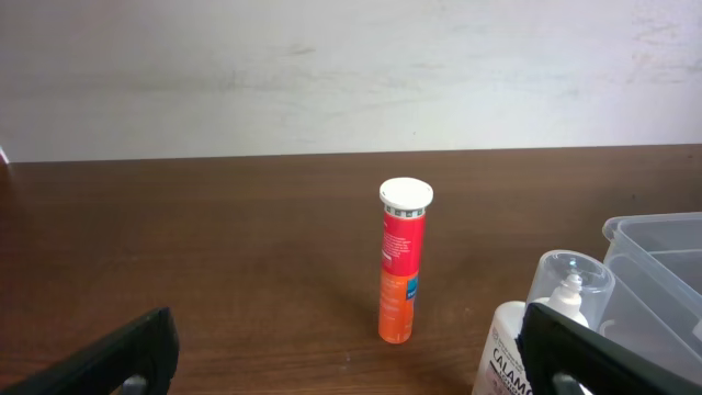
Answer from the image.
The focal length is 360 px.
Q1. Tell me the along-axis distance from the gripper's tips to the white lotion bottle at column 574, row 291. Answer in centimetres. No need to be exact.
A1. Looks like 6 cm.

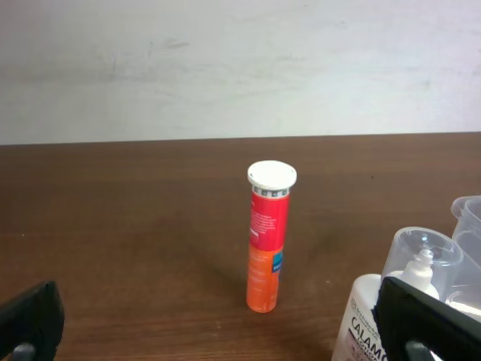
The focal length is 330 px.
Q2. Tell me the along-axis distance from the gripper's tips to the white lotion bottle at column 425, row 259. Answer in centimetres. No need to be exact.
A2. Looks like 7 cm.

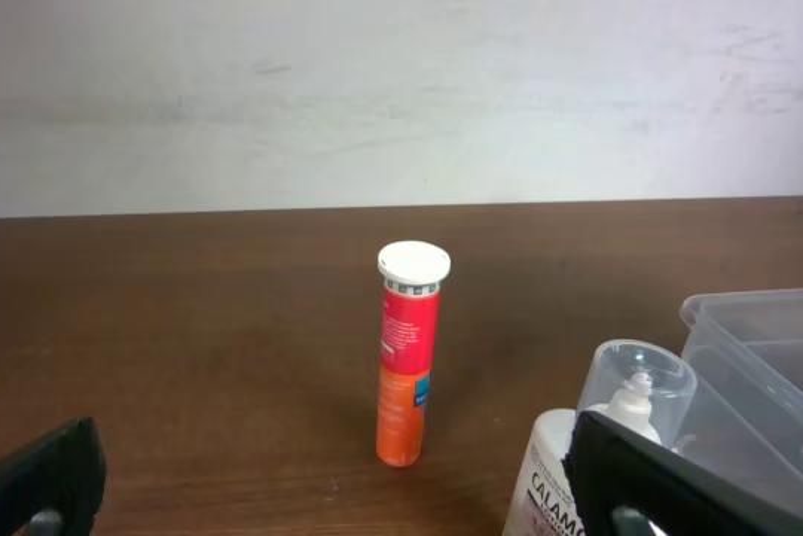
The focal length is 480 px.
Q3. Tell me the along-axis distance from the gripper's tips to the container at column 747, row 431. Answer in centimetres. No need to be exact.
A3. Looks like 11 cm.

